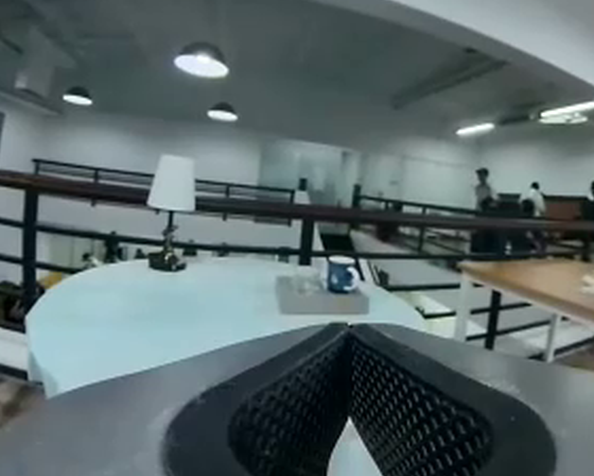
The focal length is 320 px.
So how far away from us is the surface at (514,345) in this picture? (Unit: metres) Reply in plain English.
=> The distance between the camera and the surface at (514,345) comes out to 1.9 meters.
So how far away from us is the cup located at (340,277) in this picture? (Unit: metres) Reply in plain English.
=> The distance between the camera and the cup located at (340,277) comes out to 0.9 meters.
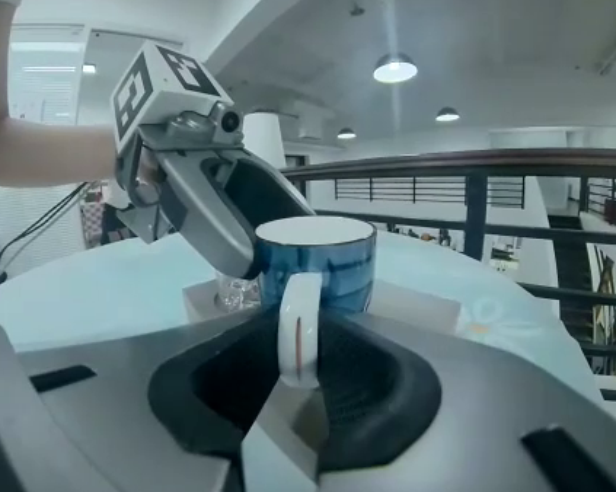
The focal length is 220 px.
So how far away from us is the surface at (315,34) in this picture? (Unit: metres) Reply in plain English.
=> The distance between the camera and the surface at (315,34) comes out to 2.3 meters.
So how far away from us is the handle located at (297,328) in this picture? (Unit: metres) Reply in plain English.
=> The distance between the camera and the handle located at (297,328) comes out to 0.1 meters.
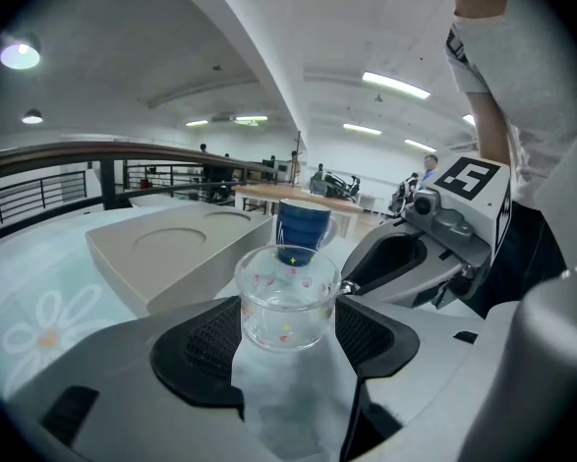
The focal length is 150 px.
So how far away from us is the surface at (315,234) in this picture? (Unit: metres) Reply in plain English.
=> The distance between the camera and the surface at (315,234) comes out to 0.2 meters.
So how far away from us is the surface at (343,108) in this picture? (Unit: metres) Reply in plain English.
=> The distance between the camera and the surface at (343,108) comes out to 3.5 meters.
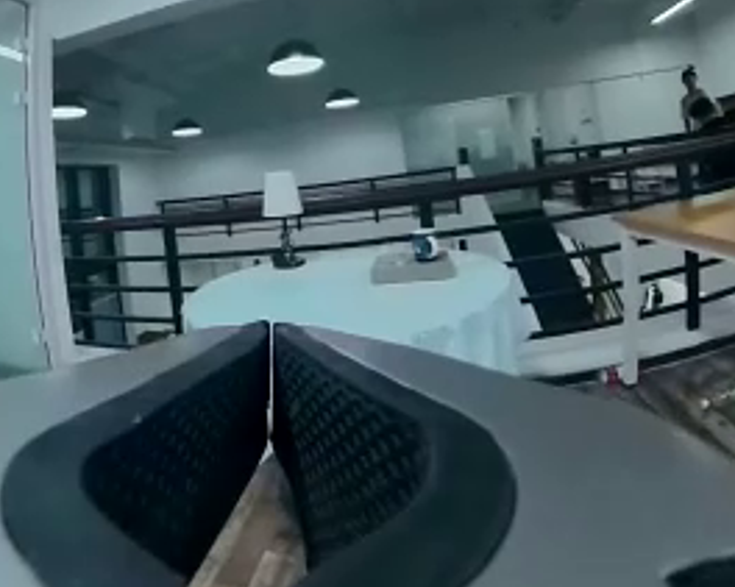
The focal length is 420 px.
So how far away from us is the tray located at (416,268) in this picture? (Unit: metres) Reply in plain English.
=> The distance between the camera and the tray located at (416,268) comes out to 1.3 meters.
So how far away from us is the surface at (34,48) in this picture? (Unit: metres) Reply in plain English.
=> The distance between the camera and the surface at (34,48) comes out to 1.6 meters.
